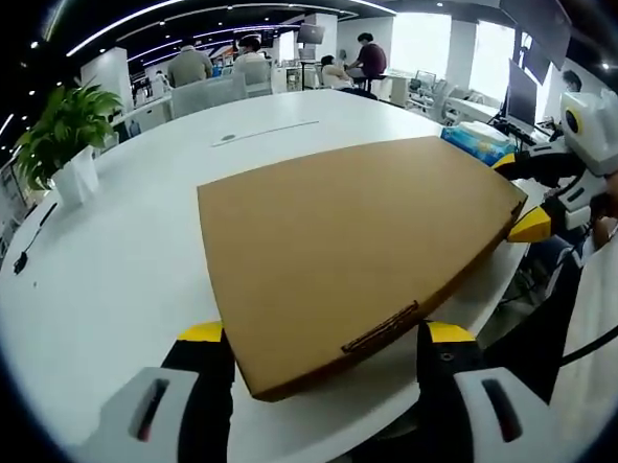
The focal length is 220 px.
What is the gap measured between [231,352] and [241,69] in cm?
244.0

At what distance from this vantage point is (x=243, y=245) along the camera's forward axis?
4.67 inches

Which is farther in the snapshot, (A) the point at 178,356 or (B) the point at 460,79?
(B) the point at 460,79

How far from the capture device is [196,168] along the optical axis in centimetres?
39.3

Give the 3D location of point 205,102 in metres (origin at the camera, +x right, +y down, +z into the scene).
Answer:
(-0.609, -0.734, 1.020)

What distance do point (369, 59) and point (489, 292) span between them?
3396 millimetres

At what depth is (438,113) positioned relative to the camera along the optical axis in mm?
1754

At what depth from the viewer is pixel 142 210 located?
0.303 metres

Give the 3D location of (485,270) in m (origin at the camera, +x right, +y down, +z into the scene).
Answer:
(0.210, 0.047, 0.200)

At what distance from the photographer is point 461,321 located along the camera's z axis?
163 millimetres

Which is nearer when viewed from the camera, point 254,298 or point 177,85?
point 254,298

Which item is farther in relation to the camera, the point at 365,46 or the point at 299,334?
the point at 365,46

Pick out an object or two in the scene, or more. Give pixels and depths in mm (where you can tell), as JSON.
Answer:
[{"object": "shoe box", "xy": [358, 240], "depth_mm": 119}, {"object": "potted plant", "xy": [65, 131]}]

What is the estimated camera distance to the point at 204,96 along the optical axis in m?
0.997

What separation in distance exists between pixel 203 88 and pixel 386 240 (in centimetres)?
135.2

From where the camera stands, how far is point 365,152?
200mm

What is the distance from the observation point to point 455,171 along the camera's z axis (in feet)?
0.589

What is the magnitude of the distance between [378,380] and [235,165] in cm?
39.3
